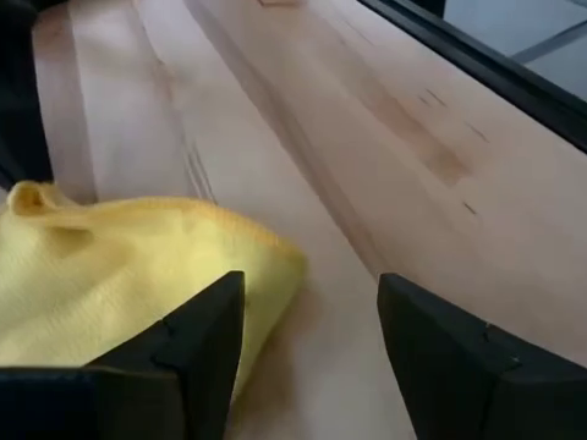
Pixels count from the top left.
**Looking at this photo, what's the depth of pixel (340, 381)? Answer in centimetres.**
11.9

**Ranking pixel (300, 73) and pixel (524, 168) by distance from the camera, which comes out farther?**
pixel (300, 73)

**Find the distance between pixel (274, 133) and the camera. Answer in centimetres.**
19.5

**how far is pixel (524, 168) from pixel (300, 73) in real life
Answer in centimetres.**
12.6

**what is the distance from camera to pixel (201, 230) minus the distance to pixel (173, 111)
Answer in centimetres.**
-8.4

